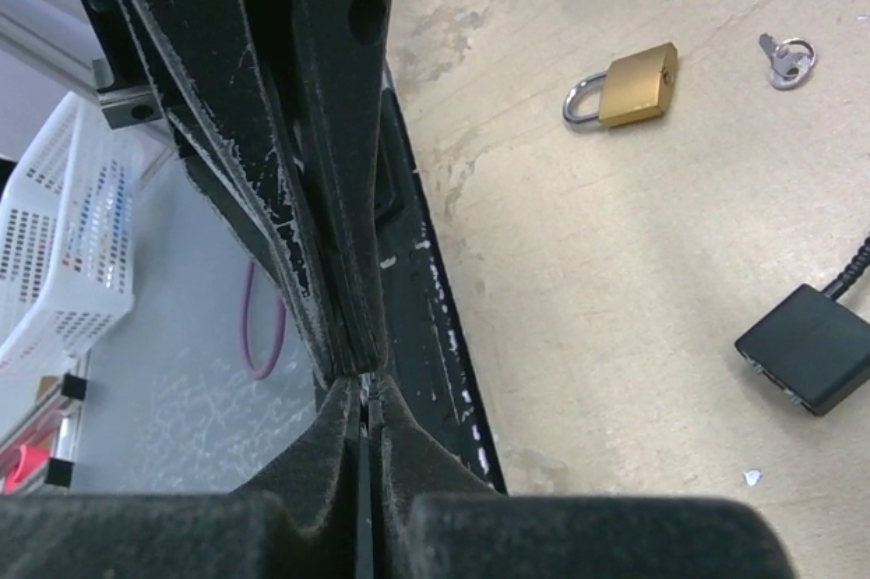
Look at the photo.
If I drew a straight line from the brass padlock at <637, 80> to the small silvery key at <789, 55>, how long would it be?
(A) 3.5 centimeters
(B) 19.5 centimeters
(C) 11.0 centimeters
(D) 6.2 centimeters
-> (D) 6.2 centimeters
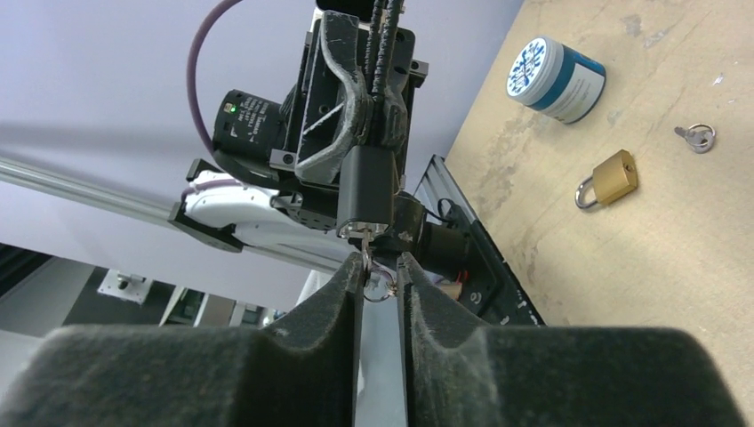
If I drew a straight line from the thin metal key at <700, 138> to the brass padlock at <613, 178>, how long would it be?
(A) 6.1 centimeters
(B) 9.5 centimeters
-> (A) 6.1 centimeters
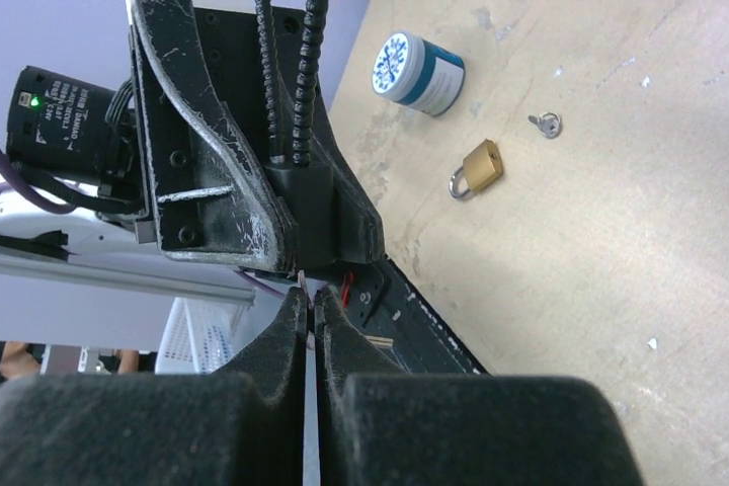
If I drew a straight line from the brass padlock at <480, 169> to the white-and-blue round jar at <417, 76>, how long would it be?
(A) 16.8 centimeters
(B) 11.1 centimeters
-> (B) 11.1 centimeters
